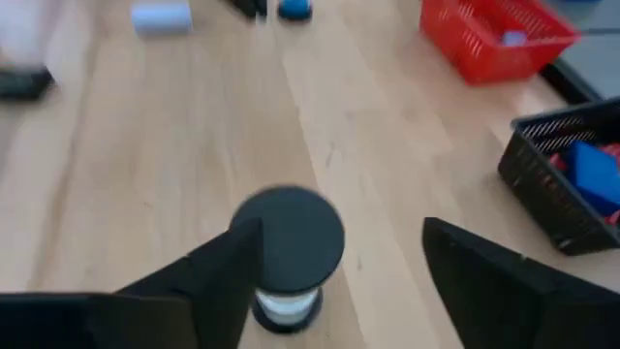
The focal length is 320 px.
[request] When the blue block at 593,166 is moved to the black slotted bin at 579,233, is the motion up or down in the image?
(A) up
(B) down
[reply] B
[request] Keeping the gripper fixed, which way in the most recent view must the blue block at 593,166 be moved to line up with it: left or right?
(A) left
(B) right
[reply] A
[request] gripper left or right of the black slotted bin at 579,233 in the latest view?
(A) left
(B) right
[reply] A
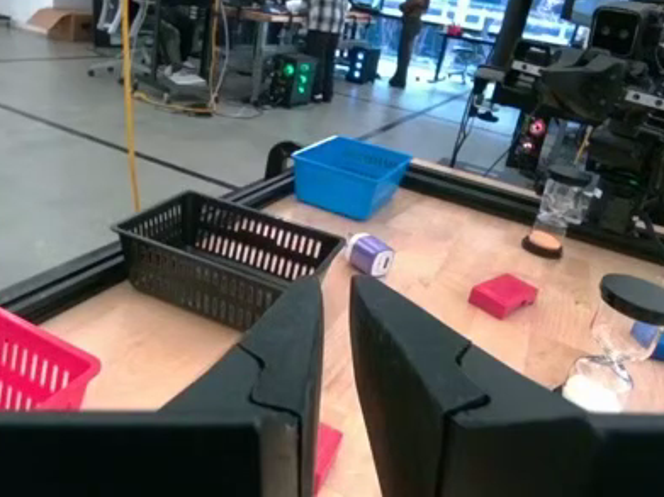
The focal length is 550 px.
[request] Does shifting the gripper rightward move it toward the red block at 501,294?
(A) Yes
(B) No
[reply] A
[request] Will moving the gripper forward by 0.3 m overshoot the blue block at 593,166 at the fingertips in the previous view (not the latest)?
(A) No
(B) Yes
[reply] B
